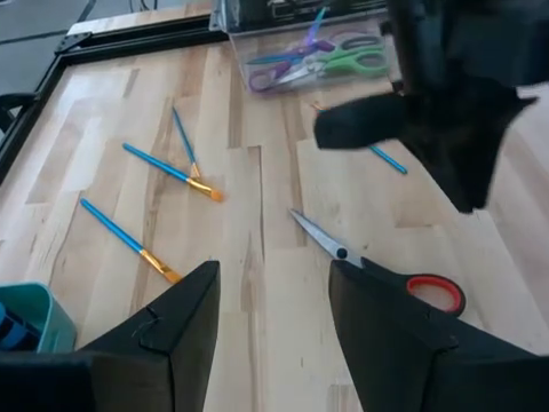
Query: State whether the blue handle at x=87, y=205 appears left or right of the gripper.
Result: Left.
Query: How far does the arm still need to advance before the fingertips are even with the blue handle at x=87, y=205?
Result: Roughly 32.9 cm.
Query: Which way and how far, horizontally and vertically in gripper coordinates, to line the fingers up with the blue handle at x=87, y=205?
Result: Left: 20.0 cm; down: 9.4 cm.
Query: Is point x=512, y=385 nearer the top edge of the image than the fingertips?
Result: No.
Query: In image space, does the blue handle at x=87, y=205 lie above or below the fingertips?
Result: Above.
